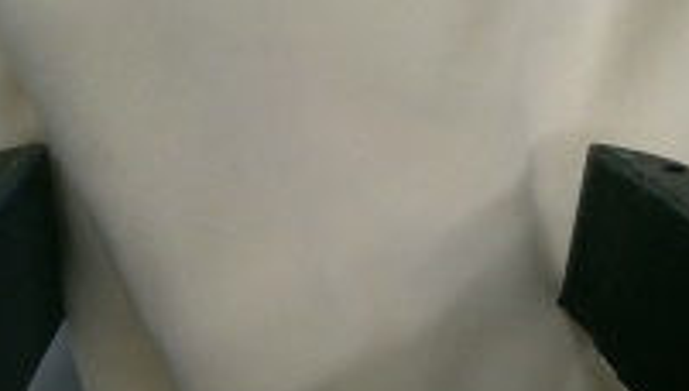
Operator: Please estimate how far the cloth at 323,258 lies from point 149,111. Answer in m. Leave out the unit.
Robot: 0.024
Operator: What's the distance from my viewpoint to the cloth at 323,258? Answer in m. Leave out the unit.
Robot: 0.080
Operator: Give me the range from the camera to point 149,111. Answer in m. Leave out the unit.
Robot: 0.073
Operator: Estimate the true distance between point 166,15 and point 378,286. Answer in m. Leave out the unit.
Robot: 0.036
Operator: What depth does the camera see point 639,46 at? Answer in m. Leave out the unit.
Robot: 0.099
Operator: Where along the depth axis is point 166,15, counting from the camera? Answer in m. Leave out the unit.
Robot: 0.076
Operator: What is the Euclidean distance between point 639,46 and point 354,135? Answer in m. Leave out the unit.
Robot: 0.041
